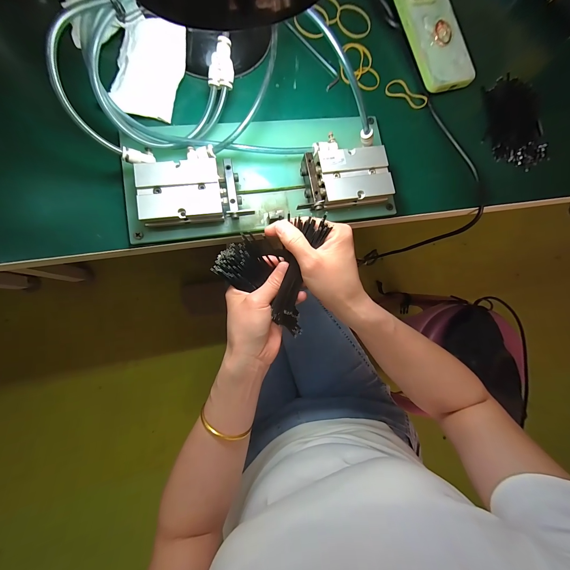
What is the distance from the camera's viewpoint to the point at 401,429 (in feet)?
1.340

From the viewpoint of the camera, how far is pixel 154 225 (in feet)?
0.780

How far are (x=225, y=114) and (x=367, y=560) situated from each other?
0.407 m

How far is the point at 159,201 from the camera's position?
22.8cm

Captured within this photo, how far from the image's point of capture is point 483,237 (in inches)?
46.35

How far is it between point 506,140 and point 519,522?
39.6 cm

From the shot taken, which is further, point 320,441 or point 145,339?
point 145,339

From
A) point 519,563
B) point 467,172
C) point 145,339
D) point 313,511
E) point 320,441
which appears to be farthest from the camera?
point 145,339

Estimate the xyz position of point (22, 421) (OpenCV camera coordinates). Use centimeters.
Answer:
(-101.1, 52.3, 95.2)

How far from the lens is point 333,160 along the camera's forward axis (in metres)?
0.254

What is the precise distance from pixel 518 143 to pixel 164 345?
1.014 meters

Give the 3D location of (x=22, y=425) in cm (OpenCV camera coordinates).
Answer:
(-100.5, 53.9, 94.7)

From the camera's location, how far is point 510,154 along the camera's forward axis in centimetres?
31.2

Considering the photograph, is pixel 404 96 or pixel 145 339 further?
pixel 145 339

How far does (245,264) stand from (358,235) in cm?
72.1

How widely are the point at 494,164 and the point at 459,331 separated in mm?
396

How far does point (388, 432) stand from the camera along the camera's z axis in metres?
0.370

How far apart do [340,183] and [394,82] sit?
0.175 metres

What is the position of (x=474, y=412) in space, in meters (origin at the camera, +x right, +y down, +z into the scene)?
(0.200, 0.134, 0.261)

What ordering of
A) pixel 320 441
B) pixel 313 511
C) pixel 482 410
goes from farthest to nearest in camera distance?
pixel 320 441 → pixel 482 410 → pixel 313 511

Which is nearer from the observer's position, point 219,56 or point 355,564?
point 355,564

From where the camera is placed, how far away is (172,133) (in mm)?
240

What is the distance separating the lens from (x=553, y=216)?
1.181 metres
